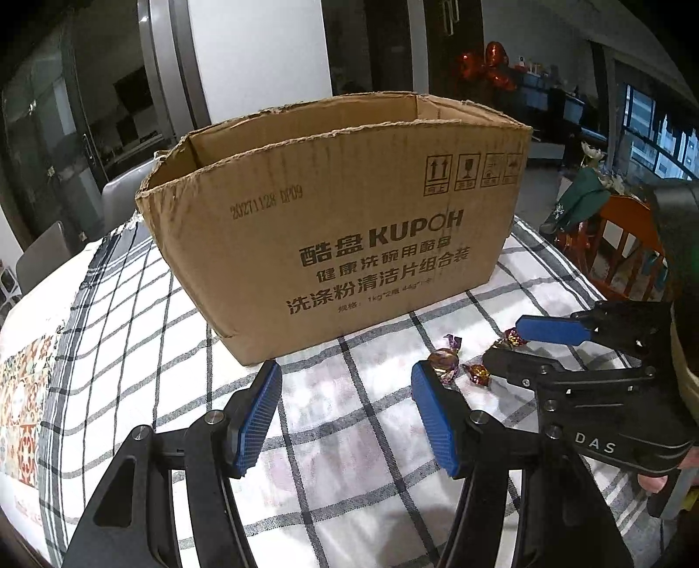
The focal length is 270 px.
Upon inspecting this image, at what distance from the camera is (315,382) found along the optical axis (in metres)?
0.186

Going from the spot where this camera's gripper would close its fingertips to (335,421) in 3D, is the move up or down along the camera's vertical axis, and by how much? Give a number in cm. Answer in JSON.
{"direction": "down", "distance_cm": 4.8}

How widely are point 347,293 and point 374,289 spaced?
0.019m

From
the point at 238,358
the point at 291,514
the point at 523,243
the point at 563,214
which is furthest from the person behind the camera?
the point at 563,214

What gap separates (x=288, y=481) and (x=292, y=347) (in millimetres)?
99

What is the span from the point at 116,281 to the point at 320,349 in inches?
14.24

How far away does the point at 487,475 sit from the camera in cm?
5.2

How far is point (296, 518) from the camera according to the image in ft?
0.393

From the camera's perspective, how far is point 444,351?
0.177 meters

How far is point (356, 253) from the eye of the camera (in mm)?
149

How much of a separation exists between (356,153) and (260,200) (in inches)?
1.84

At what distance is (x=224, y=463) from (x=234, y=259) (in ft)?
0.307

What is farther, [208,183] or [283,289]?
[283,289]

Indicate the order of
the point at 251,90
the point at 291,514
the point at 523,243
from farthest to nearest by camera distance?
the point at 251,90, the point at 523,243, the point at 291,514

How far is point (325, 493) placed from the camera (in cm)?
13.1

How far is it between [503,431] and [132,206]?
76.3cm

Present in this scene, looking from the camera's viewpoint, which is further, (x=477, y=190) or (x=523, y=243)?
(x=523, y=243)

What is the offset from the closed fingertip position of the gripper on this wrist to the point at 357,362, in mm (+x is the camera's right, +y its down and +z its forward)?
(8, 13, 63)

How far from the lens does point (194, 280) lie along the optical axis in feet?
0.403

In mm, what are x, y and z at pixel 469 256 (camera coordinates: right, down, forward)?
(94, -31, 189)

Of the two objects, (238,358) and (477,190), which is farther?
(238,358)

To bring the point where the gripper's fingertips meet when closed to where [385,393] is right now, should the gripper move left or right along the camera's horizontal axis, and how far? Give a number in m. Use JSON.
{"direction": "right", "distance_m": 0.027}

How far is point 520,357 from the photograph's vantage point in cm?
12.6

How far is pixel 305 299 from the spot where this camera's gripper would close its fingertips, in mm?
52

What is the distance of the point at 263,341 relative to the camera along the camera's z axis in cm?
17.8

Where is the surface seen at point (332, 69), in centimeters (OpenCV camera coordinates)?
(-18.4, -296.6, 255.8)

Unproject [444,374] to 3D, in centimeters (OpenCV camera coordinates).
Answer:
(6.5, 5.1, 16.6)
